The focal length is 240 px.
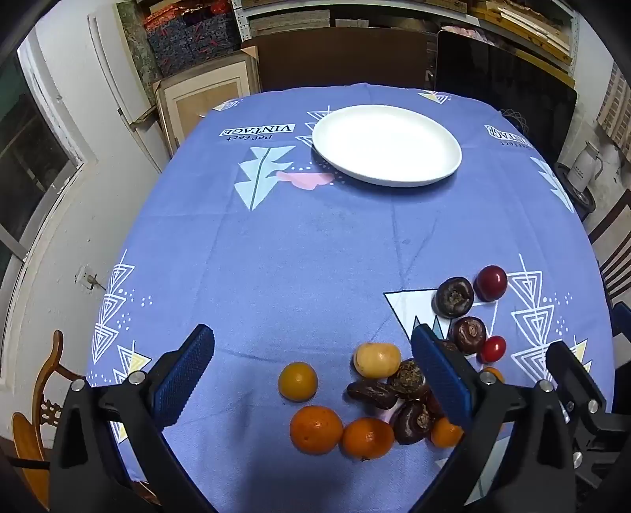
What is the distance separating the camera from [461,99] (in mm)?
492

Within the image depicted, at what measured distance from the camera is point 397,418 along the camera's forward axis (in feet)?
0.559

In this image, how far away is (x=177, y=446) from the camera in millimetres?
178

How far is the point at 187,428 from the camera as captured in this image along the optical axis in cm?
19.1

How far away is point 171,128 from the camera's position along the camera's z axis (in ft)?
3.595

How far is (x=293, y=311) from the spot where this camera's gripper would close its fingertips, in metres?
0.128

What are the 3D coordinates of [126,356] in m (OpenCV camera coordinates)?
(-0.248, 0.129, 0.235)

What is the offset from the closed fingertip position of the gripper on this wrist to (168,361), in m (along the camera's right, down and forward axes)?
(-0.054, 0.004, -0.056)

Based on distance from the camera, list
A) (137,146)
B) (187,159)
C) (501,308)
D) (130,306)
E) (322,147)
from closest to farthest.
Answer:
1. (501,308)
2. (130,306)
3. (322,147)
4. (187,159)
5. (137,146)

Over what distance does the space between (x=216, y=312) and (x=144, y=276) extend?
0.145 metres

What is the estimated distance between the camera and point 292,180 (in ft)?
1.171

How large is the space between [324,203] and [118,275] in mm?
345

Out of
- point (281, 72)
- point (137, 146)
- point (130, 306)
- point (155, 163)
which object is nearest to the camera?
point (130, 306)

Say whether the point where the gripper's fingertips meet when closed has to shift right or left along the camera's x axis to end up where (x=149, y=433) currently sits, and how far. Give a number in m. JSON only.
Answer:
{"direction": "left", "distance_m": 0.045}

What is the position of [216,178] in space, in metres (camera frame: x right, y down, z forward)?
(-0.167, -0.141, 0.385)

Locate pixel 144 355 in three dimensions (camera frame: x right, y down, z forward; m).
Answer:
(-0.213, 0.122, 0.236)

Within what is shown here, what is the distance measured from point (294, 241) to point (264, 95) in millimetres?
538

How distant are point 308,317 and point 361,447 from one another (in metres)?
0.142

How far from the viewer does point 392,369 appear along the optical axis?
0.187 m

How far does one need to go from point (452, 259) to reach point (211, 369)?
306 mm

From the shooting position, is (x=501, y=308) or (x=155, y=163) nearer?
(x=501, y=308)

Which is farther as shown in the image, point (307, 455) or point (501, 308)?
point (501, 308)

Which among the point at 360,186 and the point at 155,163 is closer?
the point at 360,186

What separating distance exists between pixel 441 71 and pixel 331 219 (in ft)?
3.559

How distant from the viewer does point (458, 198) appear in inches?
12.16

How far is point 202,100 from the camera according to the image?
99.2 centimetres

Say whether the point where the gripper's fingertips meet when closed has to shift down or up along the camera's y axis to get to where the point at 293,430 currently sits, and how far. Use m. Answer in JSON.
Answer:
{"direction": "down", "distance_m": 0.109}
